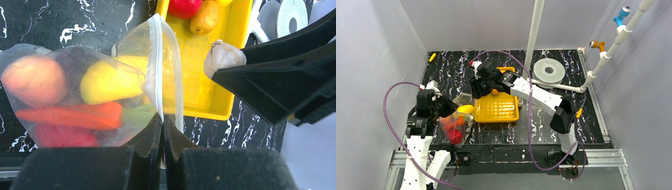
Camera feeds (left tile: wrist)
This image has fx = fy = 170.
I want to know how far the surface at (x=242, y=61) is from the camera.
19.2 centimeters from the camera.

The carrot seen at (x=71, y=115) — depth?
It's roughly 24.6 centimeters from the lens.

I need to know if the surface at (x=11, y=129) is closer than 21 centimeters to the camera. (Y/N)
N

Am I right that the surface at (x=185, y=68) is closer to the camera than the garlic seen at (x=224, y=57), or not? (Y/N)
N

